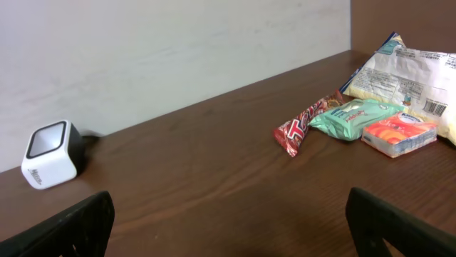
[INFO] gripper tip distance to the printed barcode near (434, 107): 0.350 m
